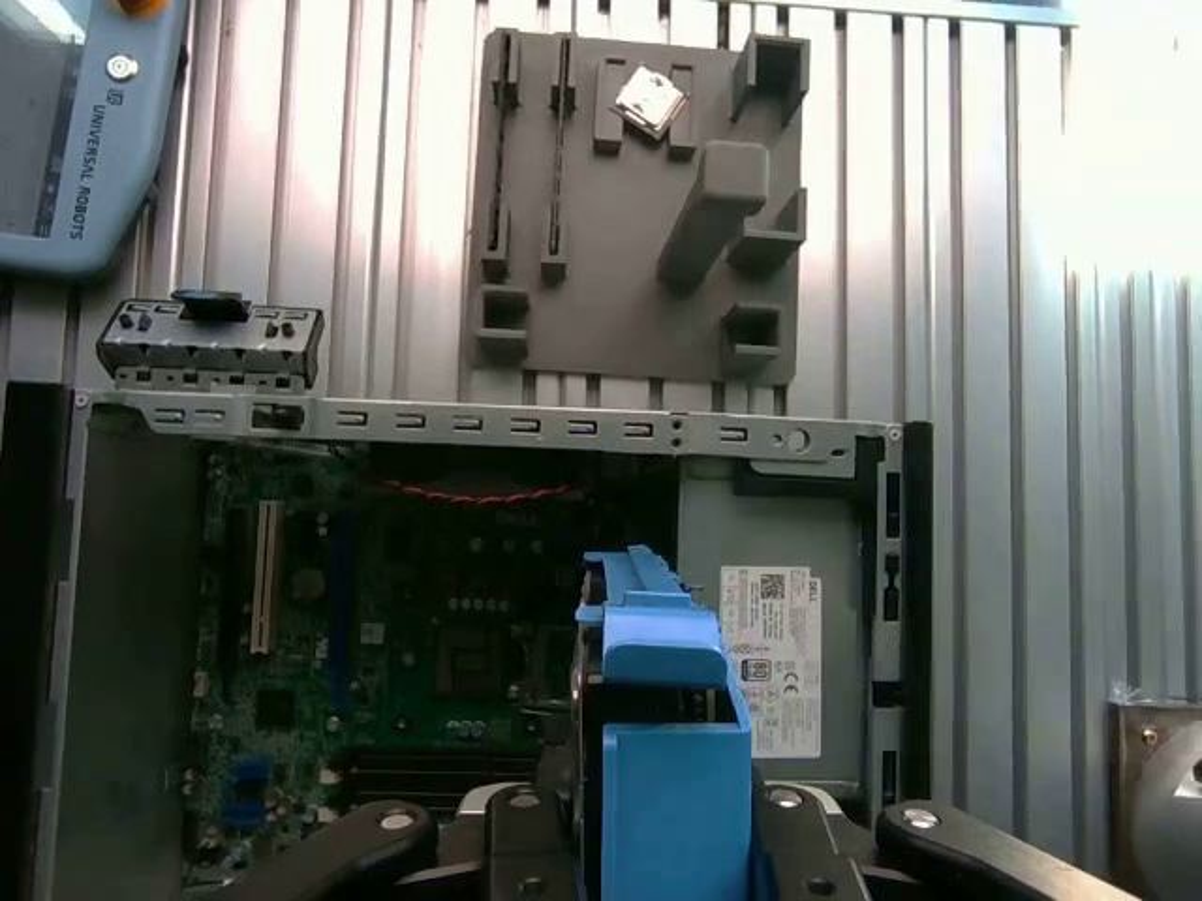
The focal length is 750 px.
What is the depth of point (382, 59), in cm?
47.3
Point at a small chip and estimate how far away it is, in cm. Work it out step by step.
Location: (648, 102)
Opposite edges: (624, 84), (675, 117)
Apparent size = √((675 − 624)² + (117 − 84)²) = 61 px
True size ≈ 3.7 cm
Depth = focal length × true size / apparent size = 750 × 3.7 / 61 = 45.5 cm
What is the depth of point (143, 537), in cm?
36.1
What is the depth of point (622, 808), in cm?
10.3
